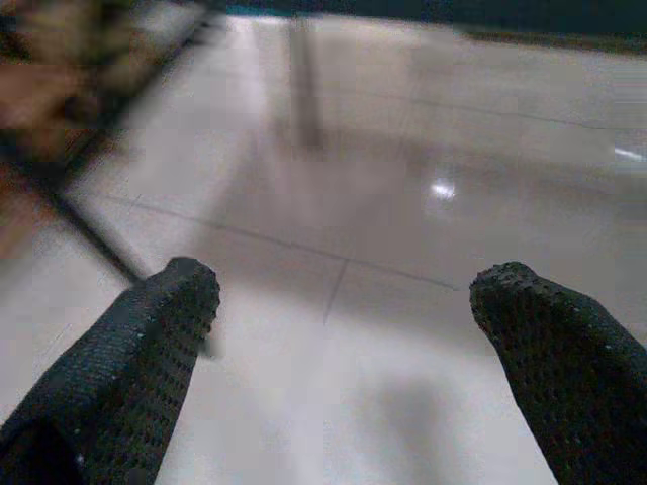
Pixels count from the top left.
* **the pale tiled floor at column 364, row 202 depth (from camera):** 88.4 centimetres.
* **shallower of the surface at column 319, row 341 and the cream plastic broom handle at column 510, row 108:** Not in the image.
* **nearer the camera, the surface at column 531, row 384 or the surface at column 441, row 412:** The surface at column 531, row 384.
